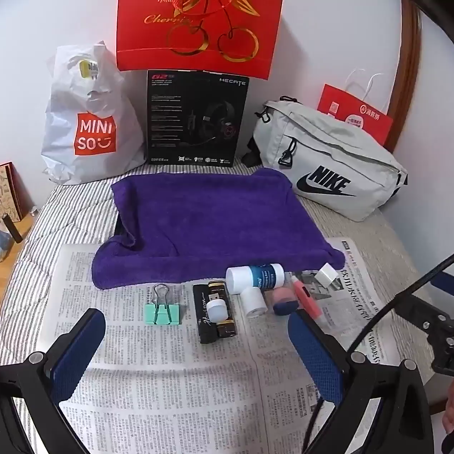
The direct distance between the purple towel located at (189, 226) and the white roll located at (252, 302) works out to 0.168 m.
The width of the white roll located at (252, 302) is 0.030 m.
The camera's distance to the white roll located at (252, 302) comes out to 0.260 m.
